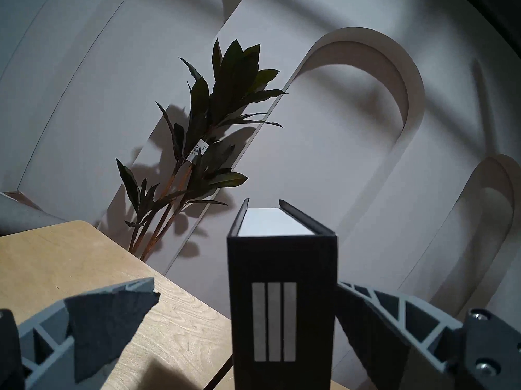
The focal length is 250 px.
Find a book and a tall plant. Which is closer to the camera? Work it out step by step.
Book: pixel (281, 253), depth ≈ 7.8 cm
Tall plant: pixel (239, 85), depth ≈ 112.4 cm
Comparison: 7.8 < 112.4
Answer: book
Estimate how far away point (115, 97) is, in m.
1.576
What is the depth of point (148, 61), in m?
1.546
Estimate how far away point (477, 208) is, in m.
1.639
